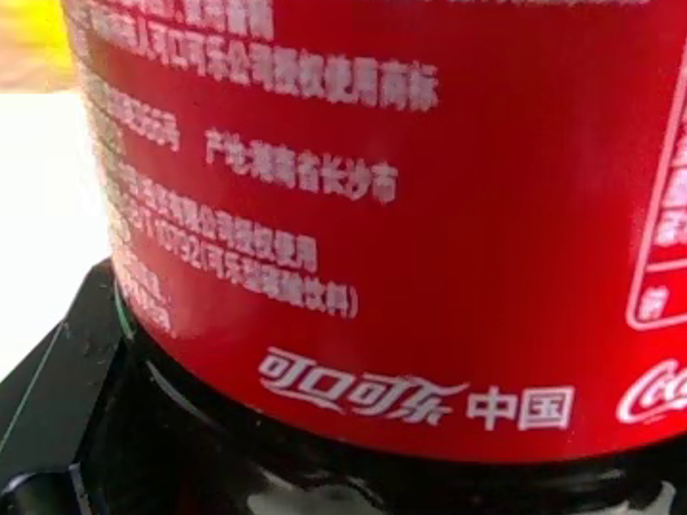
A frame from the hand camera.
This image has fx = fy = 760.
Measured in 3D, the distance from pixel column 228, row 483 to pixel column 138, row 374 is 13mm.
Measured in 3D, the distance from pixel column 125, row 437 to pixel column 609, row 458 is 39mm.
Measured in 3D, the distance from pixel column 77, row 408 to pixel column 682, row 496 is 49mm.
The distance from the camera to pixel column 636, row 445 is 56mm.
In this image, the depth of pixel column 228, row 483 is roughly 63mm.
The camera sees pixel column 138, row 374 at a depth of 67mm.
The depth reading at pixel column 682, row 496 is 61mm.
